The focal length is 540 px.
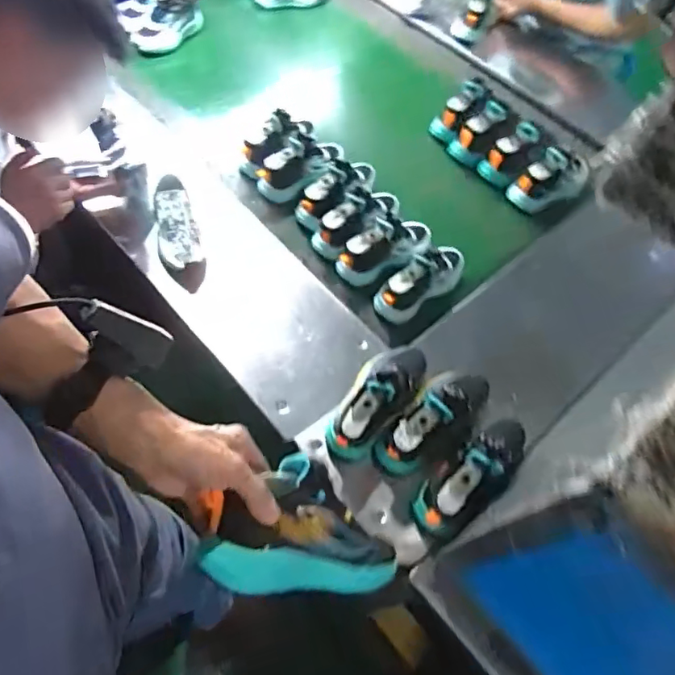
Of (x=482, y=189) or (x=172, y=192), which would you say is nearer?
(x=172, y=192)

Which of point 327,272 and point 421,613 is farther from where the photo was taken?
point 421,613

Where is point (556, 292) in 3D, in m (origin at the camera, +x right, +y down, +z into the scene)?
(0.394, -0.085, 1.038)

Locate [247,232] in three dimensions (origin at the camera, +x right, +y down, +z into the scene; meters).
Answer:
(-0.183, -0.211, 1.064)

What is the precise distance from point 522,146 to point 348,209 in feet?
1.43

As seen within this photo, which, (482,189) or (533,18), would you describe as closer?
(482,189)

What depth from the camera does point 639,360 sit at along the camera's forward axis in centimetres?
97.9

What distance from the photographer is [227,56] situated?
1.42 metres

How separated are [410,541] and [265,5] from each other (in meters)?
1.38

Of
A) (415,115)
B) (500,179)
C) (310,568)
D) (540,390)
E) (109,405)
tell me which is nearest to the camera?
(109,405)

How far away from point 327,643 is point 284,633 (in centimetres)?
11.6

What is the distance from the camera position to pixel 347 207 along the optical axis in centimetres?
99.5

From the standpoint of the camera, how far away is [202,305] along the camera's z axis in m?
0.99

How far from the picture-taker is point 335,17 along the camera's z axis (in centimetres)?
144.9

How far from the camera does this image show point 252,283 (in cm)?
100.9

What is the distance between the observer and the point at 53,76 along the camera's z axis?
2.497 ft

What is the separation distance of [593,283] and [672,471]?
67.2 centimetres

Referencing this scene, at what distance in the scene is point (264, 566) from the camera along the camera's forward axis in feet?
1.54

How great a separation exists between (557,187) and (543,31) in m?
0.58

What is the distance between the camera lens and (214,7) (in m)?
1.38

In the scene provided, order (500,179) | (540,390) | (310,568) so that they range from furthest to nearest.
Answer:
(500,179) → (540,390) → (310,568)

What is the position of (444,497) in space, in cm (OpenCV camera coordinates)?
(13.6, 20.8, 73.3)

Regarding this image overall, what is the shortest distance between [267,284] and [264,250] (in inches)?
3.19
